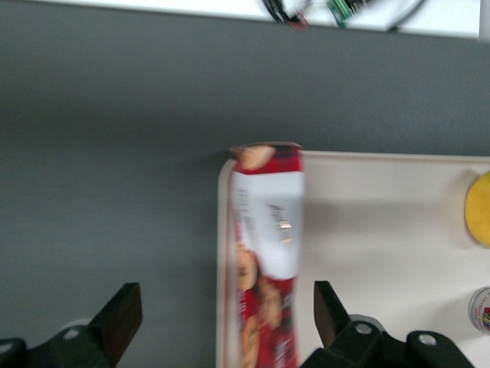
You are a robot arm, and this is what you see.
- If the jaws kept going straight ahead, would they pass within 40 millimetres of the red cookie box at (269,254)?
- yes
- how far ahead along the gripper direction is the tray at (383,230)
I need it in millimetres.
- 151 millimetres
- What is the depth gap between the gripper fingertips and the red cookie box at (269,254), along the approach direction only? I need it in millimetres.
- 41 millimetres
